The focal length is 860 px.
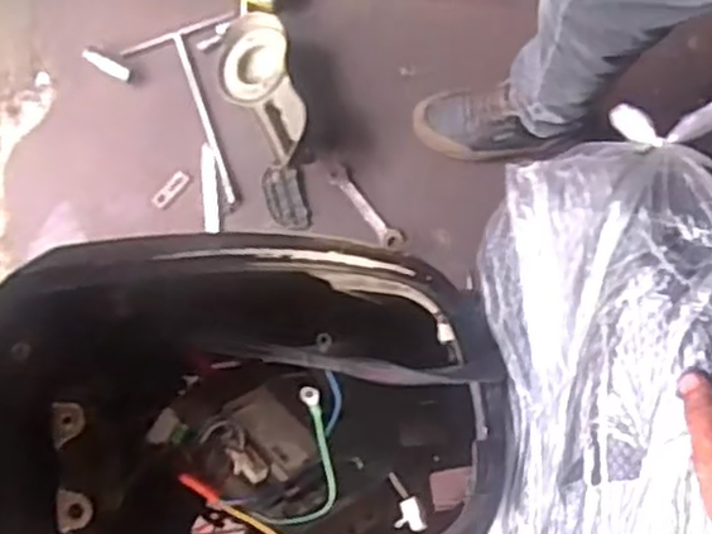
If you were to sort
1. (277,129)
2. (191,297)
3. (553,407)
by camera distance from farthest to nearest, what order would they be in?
(277,129), (191,297), (553,407)

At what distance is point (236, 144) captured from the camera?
4.513 ft

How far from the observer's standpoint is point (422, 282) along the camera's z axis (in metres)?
0.608

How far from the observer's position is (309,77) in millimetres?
1336

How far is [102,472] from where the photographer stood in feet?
2.144

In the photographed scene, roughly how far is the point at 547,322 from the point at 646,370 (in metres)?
0.071

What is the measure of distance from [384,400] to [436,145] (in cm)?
60.6

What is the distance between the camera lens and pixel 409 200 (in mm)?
1324

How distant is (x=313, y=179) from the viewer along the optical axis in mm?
1337

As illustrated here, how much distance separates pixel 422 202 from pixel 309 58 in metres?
0.269

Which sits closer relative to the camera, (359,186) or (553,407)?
(553,407)

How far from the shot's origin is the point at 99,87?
144.4cm

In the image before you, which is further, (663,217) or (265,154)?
(265,154)

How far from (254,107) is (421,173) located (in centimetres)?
26.2

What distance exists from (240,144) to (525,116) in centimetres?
44.2

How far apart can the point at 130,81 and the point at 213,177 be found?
198 mm

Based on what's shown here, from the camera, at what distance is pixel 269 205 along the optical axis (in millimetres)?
1356

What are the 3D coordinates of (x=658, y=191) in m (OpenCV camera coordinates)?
(0.197, -0.051, 0.543)

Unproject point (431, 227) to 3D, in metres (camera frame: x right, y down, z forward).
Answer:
(0.116, -0.059, 1.315)

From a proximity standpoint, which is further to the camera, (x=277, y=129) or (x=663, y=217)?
(x=277, y=129)

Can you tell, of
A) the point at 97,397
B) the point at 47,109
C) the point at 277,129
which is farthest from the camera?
the point at 47,109

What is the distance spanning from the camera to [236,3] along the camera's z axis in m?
1.402

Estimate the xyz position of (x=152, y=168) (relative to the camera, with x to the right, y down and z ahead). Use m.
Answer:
(-0.307, -0.148, 1.427)
